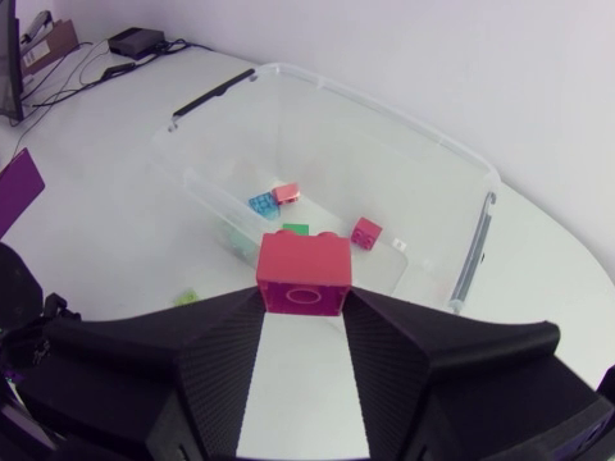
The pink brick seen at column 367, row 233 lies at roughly 355 millimeters from the camera.
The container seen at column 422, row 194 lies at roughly 297 millimeters from the camera.
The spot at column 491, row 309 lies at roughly 340 millimeters from the camera.
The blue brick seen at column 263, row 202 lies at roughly 379 millimeters from the camera.
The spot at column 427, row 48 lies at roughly 402 millimeters from the camera.
